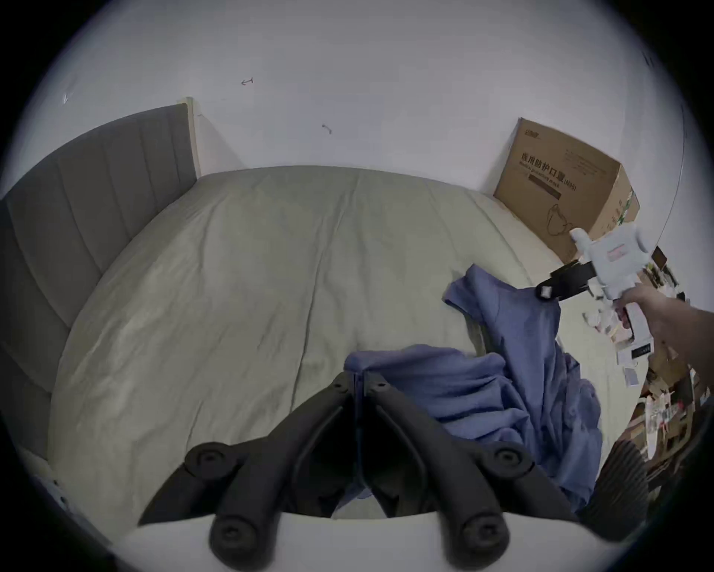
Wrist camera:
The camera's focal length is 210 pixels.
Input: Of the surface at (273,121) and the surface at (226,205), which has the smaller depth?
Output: surface at (226,205)
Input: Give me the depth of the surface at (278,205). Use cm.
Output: 49.4
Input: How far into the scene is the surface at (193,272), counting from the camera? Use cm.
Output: 29.8
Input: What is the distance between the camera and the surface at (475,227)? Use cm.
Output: 56.2
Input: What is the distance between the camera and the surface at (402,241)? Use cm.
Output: 43.3
